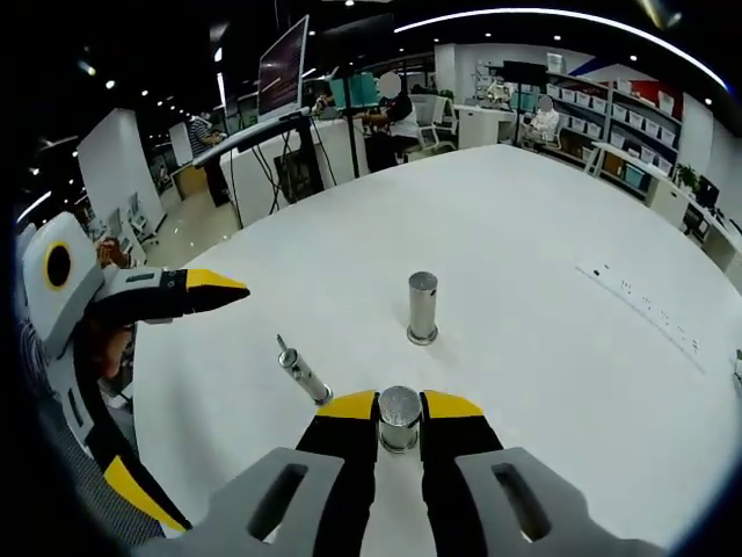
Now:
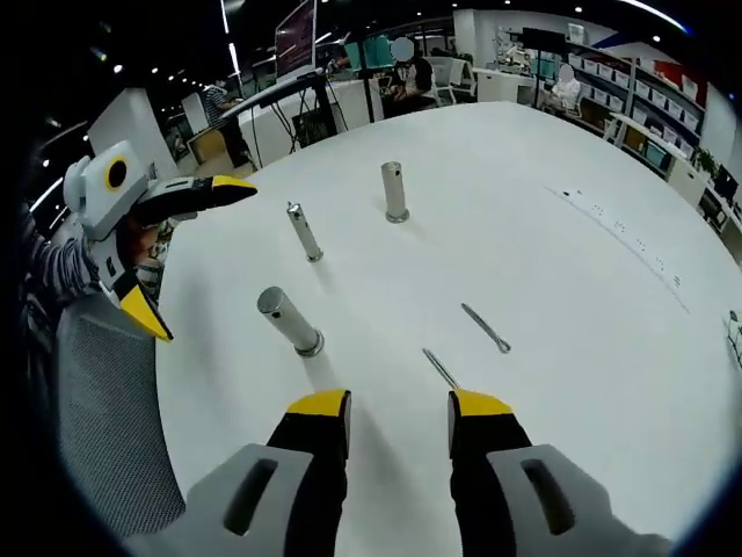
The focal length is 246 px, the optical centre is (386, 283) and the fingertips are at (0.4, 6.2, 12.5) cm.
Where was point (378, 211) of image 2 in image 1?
[398, 325]
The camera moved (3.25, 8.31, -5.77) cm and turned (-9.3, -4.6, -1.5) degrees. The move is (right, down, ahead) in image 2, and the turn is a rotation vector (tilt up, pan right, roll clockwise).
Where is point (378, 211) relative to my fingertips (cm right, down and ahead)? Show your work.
Match in image 1: (398, 325)
Lens distortion: small
Corrected for the turn = (398, 325) rotated by (9.3, 4.6, 1.5) degrees = (417, 285)
Disparity in y = 285 − 211 = 74 px
Pixels from centre = 285 − 283 = 2 px
Depth = (focal length × move down − pixels from centre × move ahead) / disparity = (246 × 8.31 − 2 × (-5.77)) / 74 = (2044.26 − (-11.54)) / 74 = 2055.8 / 74 = 27.8 cm
Right of the camera ≈ -1.0 cm
Down from the camera ≈ -8.3 cm
From the fingertips = (right, down, depth) − fingertips = (-1.0, -8.3, 27.8) − (0.4, 6.2, 12.5) = (-1.4, -14.5, 15.3) cm
Between the fingers? no
